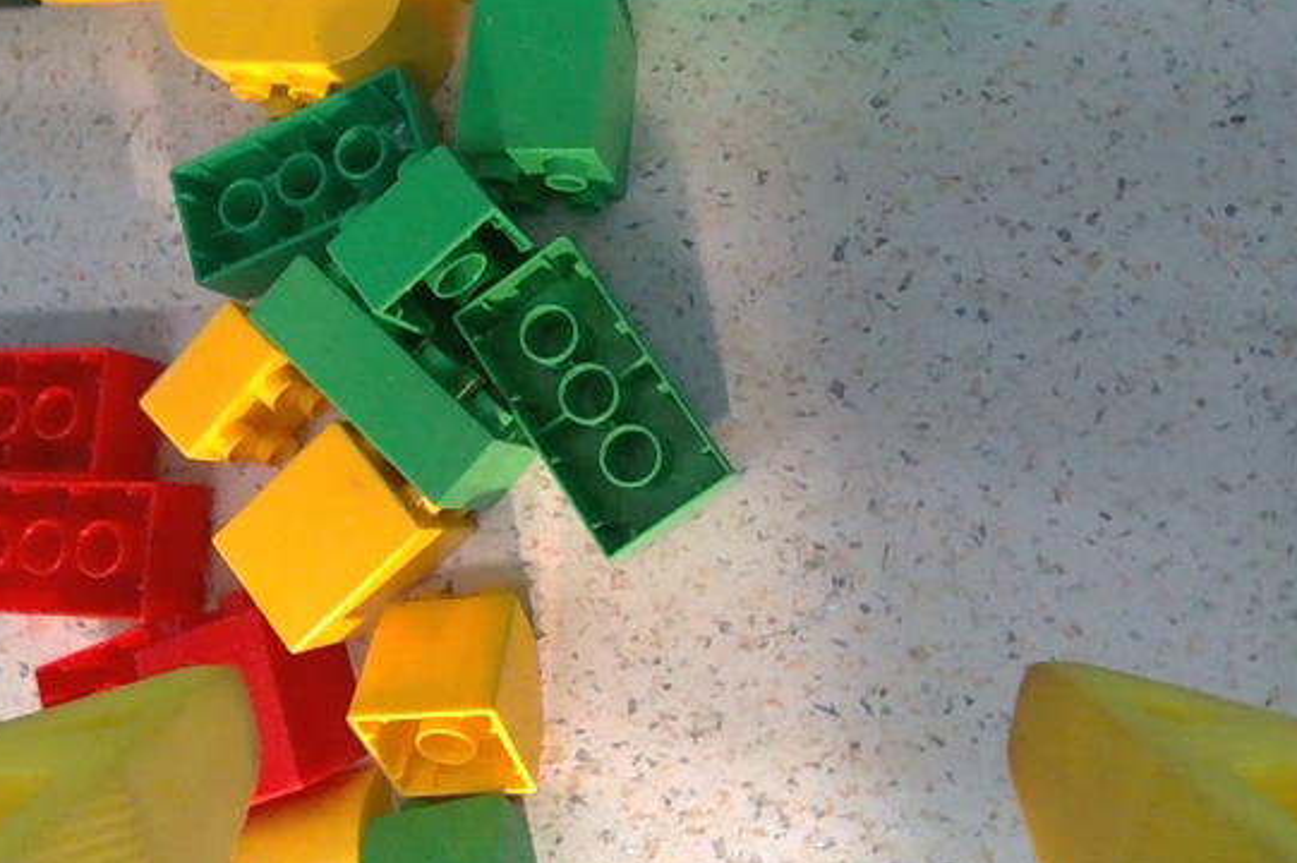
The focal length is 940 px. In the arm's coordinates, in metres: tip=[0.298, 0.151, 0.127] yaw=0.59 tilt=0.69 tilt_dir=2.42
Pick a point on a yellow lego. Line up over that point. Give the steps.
Yellow lego: pixel (447, 710)
Where the gripper would land: (742, 632)
Gap right in the picture ~ -0.054 m
Gap up in the picture ~ -0.013 m
Picture right, in the arm's axes = (cos(yaw), sin(yaw)) = (cos(0.59), sin(0.59)) = (0.831, 0.556)
Picture up, in the arm's axes = (-sin(yaw), cos(yaw)) = (-0.556, 0.831)
Move = gap right * picture right + gap up * picture up = -0.054 * (0.831, 0.556) + (-0.013) * (-0.556, 0.831) = (-0.038, -0.041) m
New position = tip + move = (0.298, 0.151) + (-0.038, -0.041) = (0.260, 0.110) m
Length of the move = sqrt((-0.038)**2 + (-0.041)**2) = 0.056 m
Lined up already (within 0.02 m)? 0.056 >= 0.02, so no
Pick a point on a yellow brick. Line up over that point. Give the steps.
Yellow brick: pixel (226, 403)
Where the gripper would land: (742, 632)
Gap right in the picture ~ -0.107 m
Gap up in the picture ~ 0.050 m
Picture right, in the arm's axes = (cos(yaw), sin(yaw)) = (cos(0.59), sin(0.59)) = (0.831, 0.556)
Picture up, in the arm's axes = (-sin(yaw), cos(yaw)) = (-0.556, 0.831)
Move = gap right * picture right + gap up * picture up = -0.107 * (0.831, 0.556) + 0.050 * (-0.556, 0.831) = (-0.117, -0.018) m
New position = tip + move = (0.298, 0.151) + (-0.117, -0.018) = (0.181, 0.133) m
Length of the move = sqrt((-0.117)**2 + (-0.018)**2) = 0.118 m
Lined up already (within 0.02 m)? 0.118 >= 0.02, so no
